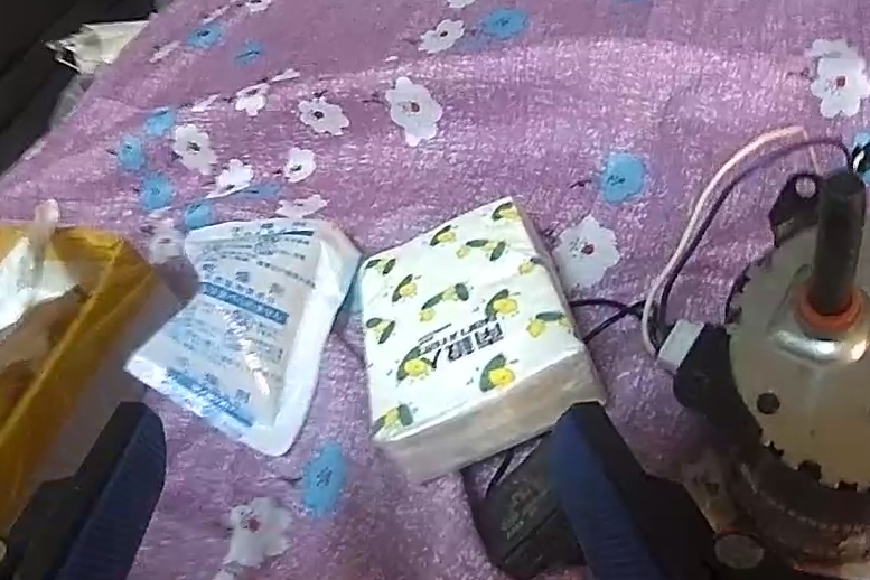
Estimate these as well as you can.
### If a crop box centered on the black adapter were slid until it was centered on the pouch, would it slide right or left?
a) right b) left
b

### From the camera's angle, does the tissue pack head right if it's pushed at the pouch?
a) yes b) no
b

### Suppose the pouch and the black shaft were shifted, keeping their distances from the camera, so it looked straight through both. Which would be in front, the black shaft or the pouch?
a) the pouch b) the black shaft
b

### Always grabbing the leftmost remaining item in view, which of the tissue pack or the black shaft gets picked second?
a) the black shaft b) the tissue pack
a

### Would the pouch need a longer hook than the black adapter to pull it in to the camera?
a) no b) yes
b

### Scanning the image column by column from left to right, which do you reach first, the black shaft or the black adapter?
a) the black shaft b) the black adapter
b

